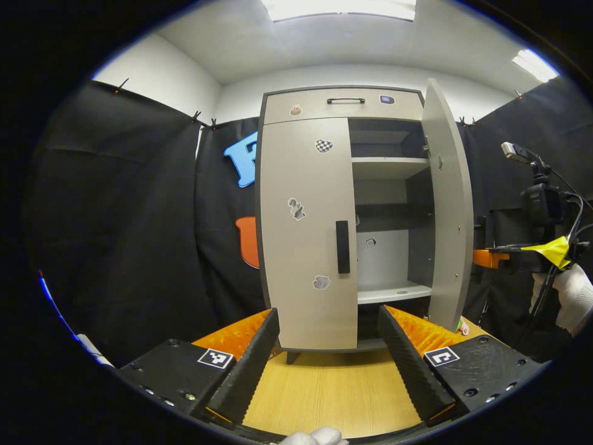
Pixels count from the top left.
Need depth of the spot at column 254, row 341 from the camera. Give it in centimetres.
9.3 centimetres
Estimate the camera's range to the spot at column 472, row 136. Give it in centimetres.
74.9 centimetres
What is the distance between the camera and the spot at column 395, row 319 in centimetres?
10.6 centimetres
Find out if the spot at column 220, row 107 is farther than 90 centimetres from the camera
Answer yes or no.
yes
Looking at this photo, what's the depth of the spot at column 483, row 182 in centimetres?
74.3 centimetres
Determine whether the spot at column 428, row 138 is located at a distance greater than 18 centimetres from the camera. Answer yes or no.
yes
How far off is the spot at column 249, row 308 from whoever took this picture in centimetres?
99.1 centimetres
